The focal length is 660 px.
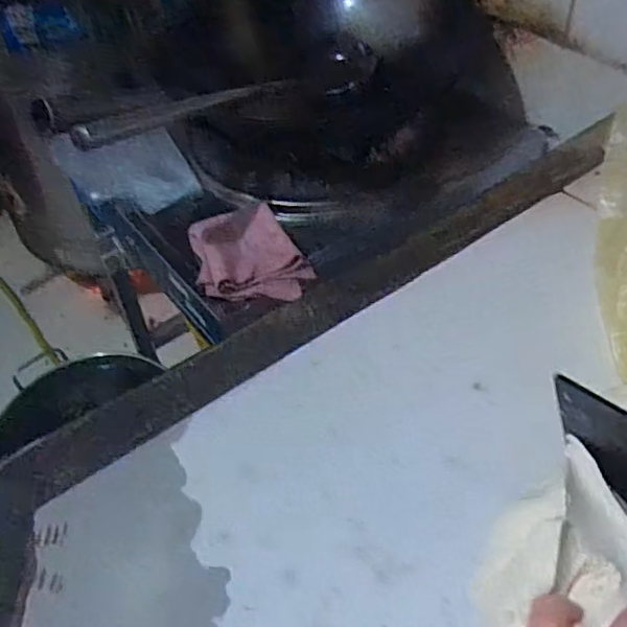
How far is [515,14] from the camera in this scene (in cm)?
85.7

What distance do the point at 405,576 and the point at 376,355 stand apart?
16.2 cm

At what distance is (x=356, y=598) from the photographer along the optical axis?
0.380m

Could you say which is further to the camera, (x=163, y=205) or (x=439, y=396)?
(x=163, y=205)

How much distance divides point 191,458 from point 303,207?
1.373ft

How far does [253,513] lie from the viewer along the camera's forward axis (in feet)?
1.362

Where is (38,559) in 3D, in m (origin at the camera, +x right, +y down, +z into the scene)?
(-0.165, 0.147, 0.397)

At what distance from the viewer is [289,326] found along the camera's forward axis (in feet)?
1.712

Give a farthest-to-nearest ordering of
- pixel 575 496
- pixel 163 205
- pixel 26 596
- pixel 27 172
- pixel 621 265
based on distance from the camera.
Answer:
pixel 27 172 → pixel 163 205 → pixel 621 265 → pixel 26 596 → pixel 575 496

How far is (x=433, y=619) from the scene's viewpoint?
1.199 ft

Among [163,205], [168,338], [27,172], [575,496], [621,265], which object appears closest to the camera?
[575,496]

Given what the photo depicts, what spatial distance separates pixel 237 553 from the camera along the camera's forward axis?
39.8 centimetres

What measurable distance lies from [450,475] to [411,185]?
46.6 centimetres

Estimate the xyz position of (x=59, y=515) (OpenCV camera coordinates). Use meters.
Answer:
(-0.160, 0.127, 0.418)

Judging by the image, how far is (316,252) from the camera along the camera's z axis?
29.27 inches

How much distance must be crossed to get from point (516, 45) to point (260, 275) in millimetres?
477

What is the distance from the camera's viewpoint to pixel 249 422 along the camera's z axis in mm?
456

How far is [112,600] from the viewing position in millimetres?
379

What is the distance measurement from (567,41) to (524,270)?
0.439 m

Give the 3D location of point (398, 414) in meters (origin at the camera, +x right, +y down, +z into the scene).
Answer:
(0.059, 0.069, 0.456)

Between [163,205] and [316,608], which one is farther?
[163,205]

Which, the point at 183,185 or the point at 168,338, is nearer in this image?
the point at 183,185

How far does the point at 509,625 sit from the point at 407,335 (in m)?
0.237
